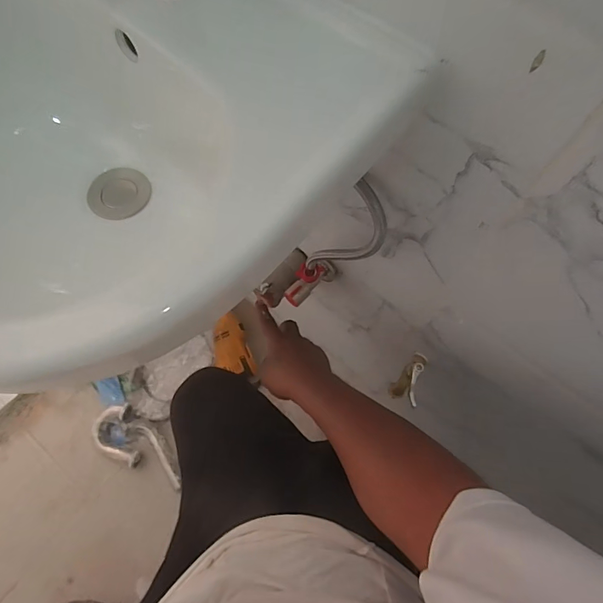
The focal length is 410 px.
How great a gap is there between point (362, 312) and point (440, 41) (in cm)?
44.0

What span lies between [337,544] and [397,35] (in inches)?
17.10

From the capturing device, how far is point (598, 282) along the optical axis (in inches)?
12.57

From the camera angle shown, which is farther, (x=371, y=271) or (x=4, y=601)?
(x=4, y=601)

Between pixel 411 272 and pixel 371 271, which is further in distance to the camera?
pixel 371 271

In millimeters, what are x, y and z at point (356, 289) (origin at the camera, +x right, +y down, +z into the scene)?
(82, -18, 612)

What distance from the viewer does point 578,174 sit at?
264 millimetres

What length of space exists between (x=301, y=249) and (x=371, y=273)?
13.1 centimetres

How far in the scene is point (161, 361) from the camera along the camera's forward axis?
3.380ft

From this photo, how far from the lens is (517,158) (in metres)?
0.286

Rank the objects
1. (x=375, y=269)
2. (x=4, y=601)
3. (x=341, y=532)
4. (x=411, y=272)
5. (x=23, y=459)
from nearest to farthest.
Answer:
(x=341, y=532) → (x=411, y=272) → (x=375, y=269) → (x=4, y=601) → (x=23, y=459)

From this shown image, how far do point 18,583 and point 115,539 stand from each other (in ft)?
0.656

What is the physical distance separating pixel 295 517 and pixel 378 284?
0.302m

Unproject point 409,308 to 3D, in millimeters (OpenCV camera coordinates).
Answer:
(144, 10, 553)

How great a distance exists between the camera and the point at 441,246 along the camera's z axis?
1.350ft

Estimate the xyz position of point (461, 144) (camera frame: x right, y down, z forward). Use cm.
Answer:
(11.9, -11.7, 30.8)

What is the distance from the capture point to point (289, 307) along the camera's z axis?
0.941m

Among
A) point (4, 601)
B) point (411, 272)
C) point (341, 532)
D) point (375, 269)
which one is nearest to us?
point (341, 532)

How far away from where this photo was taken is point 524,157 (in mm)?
281

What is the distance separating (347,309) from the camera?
69.0 centimetres

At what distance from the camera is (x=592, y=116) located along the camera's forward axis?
0.771 feet

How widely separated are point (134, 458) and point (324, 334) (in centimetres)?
51.5

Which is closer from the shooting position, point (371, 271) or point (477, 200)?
point (477, 200)
